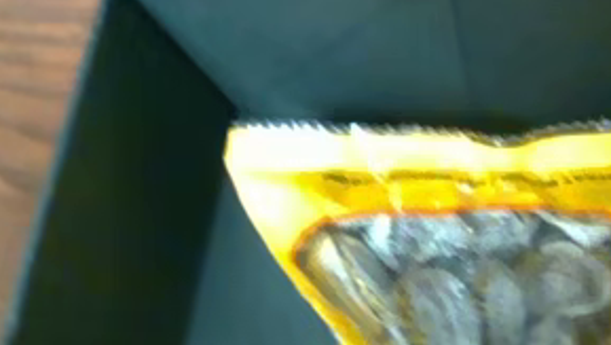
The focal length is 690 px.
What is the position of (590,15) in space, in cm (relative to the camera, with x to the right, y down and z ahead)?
(5.5, -3.0, 13.4)

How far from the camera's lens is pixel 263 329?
0.646 feet

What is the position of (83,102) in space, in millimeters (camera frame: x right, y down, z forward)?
(-49, -15, 152)

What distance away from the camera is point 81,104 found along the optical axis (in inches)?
5.97

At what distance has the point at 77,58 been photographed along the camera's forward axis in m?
0.254

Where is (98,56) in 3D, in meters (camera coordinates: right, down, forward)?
(-0.047, -0.026, 0.155)

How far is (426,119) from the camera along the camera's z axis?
18.7cm

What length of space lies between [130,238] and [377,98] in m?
0.074

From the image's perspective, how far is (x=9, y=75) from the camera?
0.859ft

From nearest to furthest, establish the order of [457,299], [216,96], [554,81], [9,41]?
[457,299] < [554,81] < [216,96] < [9,41]

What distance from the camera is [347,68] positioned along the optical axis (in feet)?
0.565

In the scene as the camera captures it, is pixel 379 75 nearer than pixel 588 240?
No

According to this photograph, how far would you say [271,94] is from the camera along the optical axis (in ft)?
0.635

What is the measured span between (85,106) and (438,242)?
0.287 feet

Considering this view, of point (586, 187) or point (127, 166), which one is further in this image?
point (127, 166)

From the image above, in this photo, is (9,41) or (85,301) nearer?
(85,301)

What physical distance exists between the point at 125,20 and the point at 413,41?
6.7 cm

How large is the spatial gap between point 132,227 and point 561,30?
0.357 feet

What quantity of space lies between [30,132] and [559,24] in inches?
7.39

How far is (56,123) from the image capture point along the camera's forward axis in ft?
0.810

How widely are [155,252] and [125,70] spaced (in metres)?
0.049

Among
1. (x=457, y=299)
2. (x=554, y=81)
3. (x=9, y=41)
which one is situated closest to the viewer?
(x=457, y=299)

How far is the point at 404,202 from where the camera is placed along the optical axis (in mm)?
110
